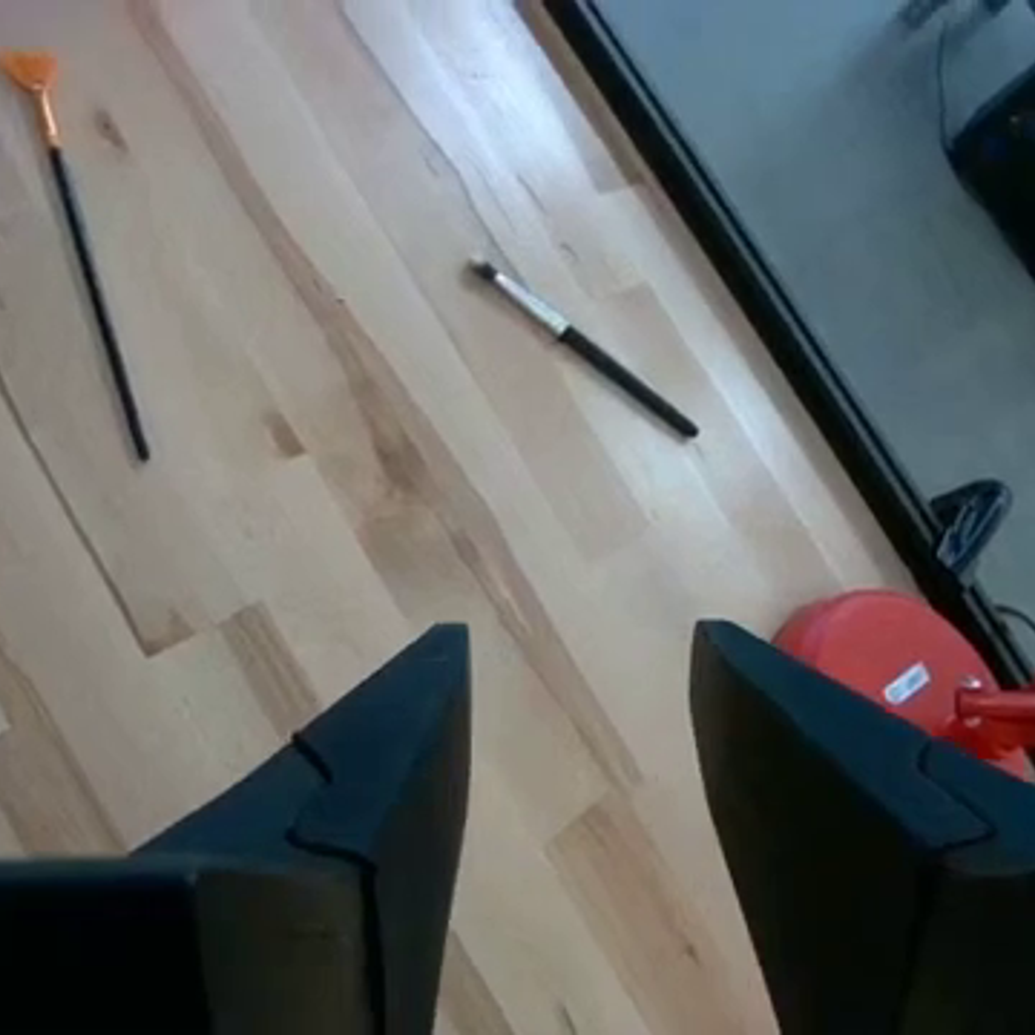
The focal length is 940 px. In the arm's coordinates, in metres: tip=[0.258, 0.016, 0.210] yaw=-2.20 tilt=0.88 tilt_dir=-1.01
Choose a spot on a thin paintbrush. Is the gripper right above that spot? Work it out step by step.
Thin paintbrush: at (30, 67)
Spot straight below the gripper: (252, 842)
Offset right in the picture: about -0.121 m
Offset up in the picture: about 0.279 m
Picture right, in the arm's axes = (cos(yaw), sin(yaw)) = (cos(-2.20), sin(-2.20)) = (-0.589, -0.808)
Picture up, in the arm's axes = (-sin(yaw), cos(yaw)) = (0.808, -0.589)
Move = offset right * picture right + offset up * picture up = -0.121 * (-0.589, -0.808) + 0.279 * (0.808, -0.589) = (0.297, -0.067) m
Target = tip + move = (0.258, 0.016) + (0.297, -0.067) = (0.555, -0.051) m
Length of the move = sqrt(0.297^2 + (-0.067)^2) = 0.304 m
Lined up (within 0.02 m)? 0.304 >= 0.02, so no
